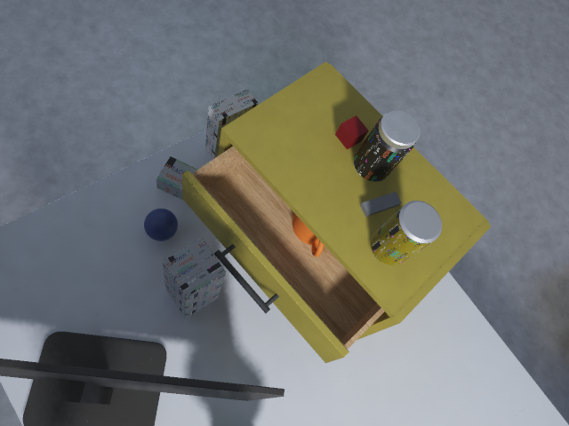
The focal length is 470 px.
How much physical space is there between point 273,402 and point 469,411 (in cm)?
41.2

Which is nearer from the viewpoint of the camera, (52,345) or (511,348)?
(52,345)

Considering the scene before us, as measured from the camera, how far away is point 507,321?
202.9 cm

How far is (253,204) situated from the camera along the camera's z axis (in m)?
0.89

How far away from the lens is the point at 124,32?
220.6 centimetres

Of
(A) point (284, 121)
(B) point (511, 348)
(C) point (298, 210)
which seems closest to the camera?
(C) point (298, 210)

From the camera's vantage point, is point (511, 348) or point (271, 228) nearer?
point (271, 228)

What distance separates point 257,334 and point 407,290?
1.094 feet

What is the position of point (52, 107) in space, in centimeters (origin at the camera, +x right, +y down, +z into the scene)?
(-98.6, -44.7, 198.6)

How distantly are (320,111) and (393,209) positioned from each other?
0.736 feet

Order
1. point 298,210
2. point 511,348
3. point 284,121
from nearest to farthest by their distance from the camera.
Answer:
point 298,210 < point 284,121 < point 511,348

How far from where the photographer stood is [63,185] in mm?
1868

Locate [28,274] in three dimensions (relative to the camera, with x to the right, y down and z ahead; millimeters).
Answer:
(-491, 118, 896)

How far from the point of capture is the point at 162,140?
2.03m

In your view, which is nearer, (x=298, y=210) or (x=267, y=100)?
(x=298, y=210)

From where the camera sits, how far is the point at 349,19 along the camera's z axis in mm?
2533

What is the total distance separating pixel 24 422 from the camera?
796mm

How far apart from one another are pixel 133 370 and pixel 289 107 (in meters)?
0.56

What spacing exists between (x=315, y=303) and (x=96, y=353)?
411 mm

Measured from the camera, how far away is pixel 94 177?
6.250 feet

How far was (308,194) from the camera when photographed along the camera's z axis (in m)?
0.79

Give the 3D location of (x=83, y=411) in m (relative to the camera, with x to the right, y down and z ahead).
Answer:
(-0.352, 0.348, 0.819)

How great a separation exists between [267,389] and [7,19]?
227.6 cm
